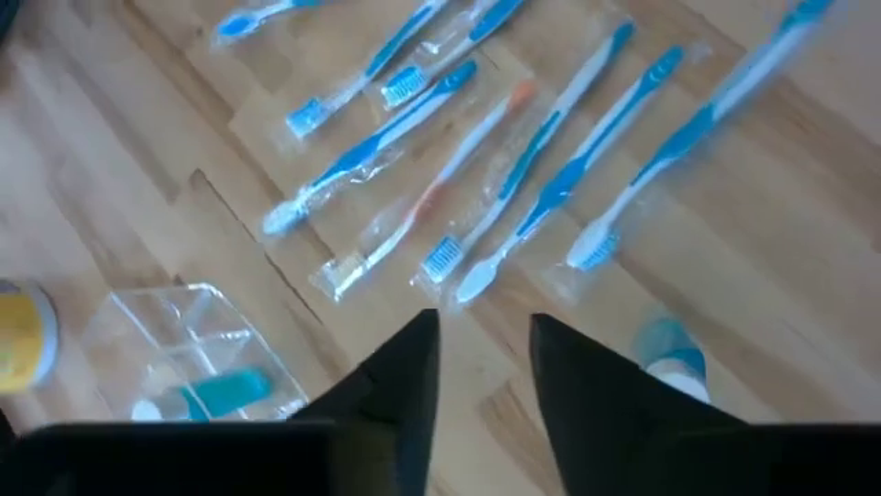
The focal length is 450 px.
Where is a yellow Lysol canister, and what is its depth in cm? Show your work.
Pixel: (29, 321)
Opposite edges: (28, 283), (28, 387)
Apparent span = 387 - 283 = 104 px
Physical span ~ 9.9 cm
Distance from the camera = focal length * physical span / apparent span = 450 * 9.9 / 104 = 42.8 cm
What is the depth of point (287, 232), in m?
0.332
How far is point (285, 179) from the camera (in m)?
0.332
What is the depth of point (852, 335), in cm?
21.9
